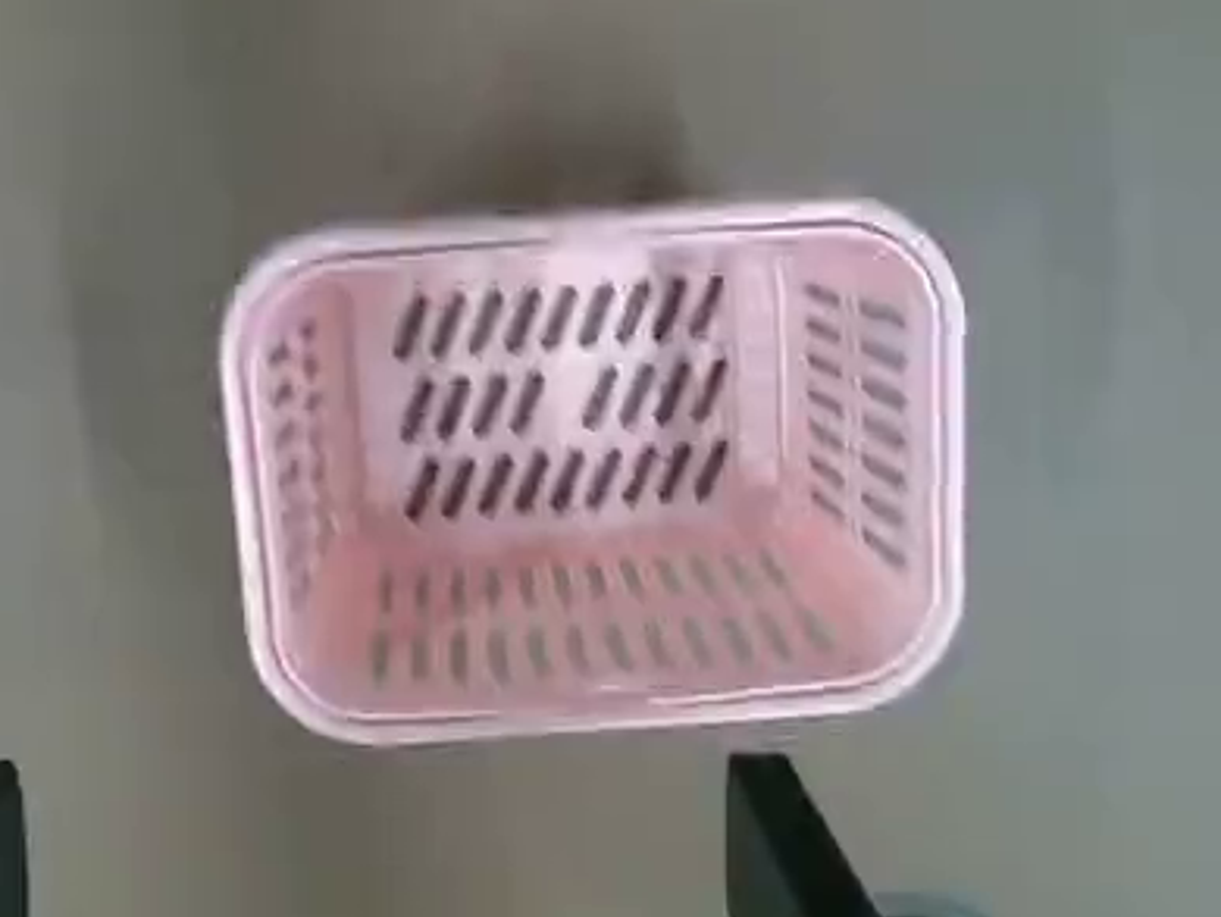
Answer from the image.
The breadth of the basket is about 28 cm.
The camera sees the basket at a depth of 61 cm.
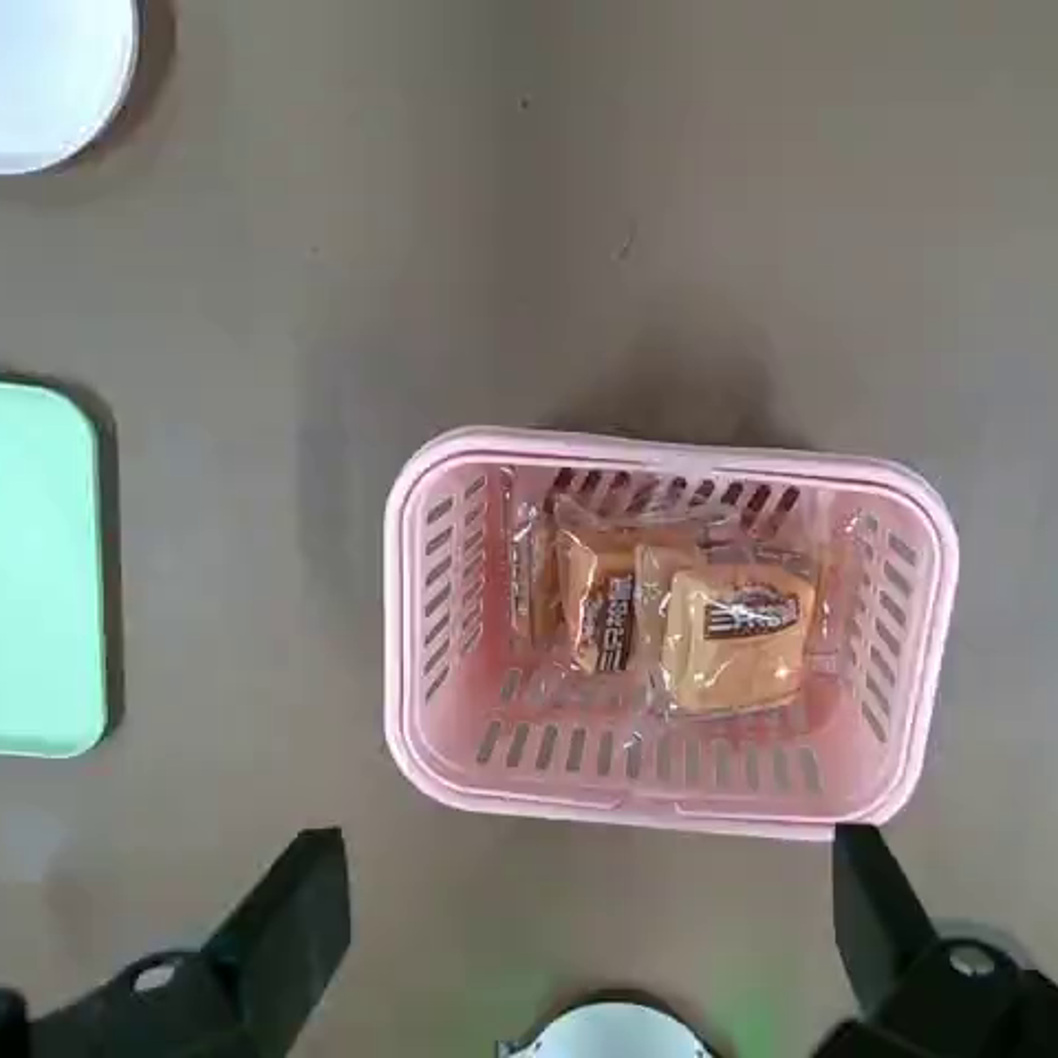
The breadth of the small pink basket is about 27 cm.
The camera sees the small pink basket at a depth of 47 cm.
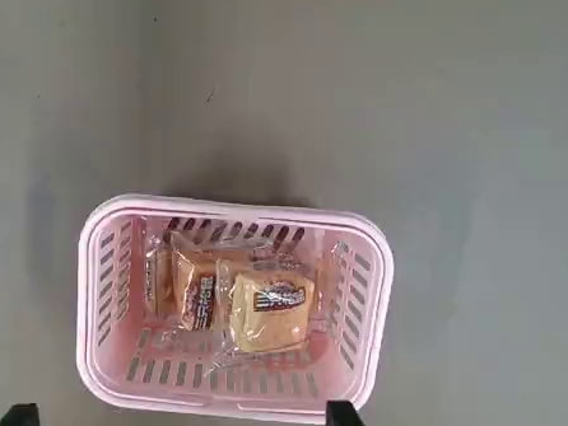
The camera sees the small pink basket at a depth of 47 cm.
